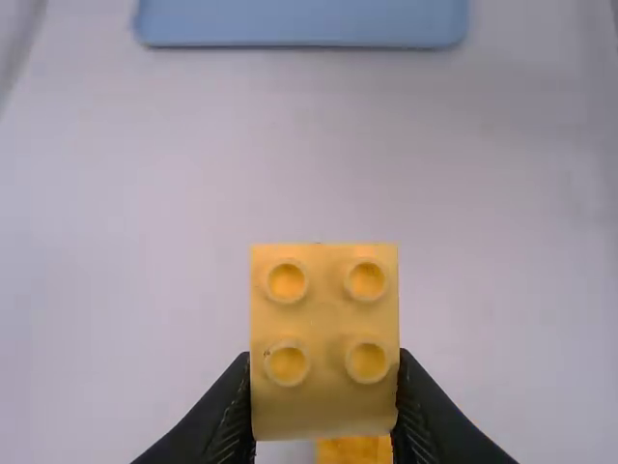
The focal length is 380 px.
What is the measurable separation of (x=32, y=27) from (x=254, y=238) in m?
0.400

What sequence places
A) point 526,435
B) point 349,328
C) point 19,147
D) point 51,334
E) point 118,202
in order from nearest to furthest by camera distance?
point 349,328 → point 526,435 → point 51,334 → point 118,202 → point 19,147

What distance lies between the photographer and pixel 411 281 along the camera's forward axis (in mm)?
314

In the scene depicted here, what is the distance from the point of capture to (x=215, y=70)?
0.405 metres

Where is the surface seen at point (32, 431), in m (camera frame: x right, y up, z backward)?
(-0.228, -0.157, -0.300)

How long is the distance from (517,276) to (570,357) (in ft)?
0.229

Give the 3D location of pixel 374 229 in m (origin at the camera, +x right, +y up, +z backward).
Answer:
(0.050, 0.005, -0.332)

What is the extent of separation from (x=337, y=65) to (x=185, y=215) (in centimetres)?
21.8

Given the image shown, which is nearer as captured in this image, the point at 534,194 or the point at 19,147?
the point at 534,194

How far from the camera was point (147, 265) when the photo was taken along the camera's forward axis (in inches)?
13.32

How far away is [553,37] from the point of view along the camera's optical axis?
15.09 inches

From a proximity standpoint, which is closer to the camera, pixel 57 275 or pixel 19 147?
pixel 57 275

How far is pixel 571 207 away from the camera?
1.063 feet

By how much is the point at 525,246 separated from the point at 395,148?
14.3 centimetres

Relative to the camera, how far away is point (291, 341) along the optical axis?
0.077 m

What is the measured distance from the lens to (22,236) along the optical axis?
1.180ft

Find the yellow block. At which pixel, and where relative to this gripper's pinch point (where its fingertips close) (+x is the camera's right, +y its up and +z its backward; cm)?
(323,339), offset (0.1, 1.2, 1.5)

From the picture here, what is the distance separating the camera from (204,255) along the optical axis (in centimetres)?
33.7
